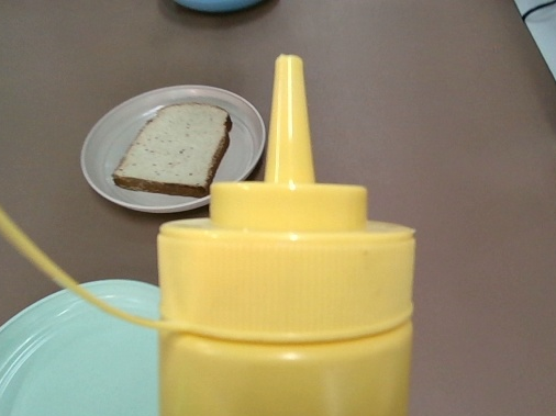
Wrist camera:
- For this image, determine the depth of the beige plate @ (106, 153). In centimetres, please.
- The camera is 46.8 centimetres from the beige plate @ (106, 153).
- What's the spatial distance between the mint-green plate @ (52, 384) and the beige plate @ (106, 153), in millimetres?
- Somewhere around 259 millimetres.
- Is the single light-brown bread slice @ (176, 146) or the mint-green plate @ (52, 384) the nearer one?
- Pretty sure it's the mint-green plate.
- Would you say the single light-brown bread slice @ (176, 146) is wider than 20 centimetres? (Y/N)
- N
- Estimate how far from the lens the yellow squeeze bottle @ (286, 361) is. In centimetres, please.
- Its depth is about 8.0 centimetres.
